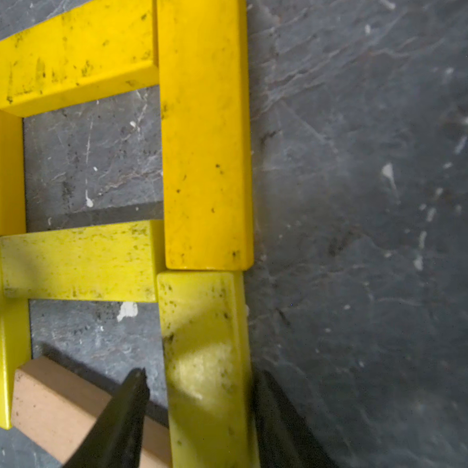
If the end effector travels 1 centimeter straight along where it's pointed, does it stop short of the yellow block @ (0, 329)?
Yes.

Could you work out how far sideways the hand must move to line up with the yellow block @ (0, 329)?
For the yellow block @ (0, 329): 10.0 centimeters left.

